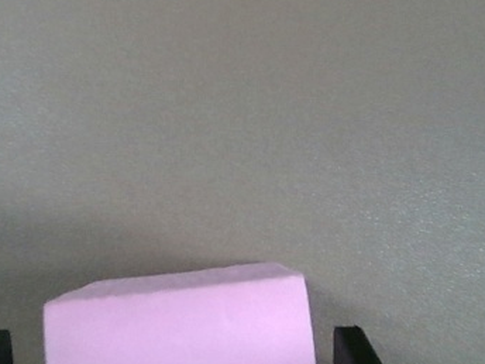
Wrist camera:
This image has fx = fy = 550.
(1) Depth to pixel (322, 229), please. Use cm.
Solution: Close to 19.0 cm.
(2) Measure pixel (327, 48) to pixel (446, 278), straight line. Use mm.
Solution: It's about 89 mm.
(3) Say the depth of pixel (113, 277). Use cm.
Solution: 18.4 cm or so.
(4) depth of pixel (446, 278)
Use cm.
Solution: 19.0 cm.
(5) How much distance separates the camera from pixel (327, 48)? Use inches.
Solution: Somewhere near 7.8 in.
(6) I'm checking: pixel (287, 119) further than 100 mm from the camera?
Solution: yep
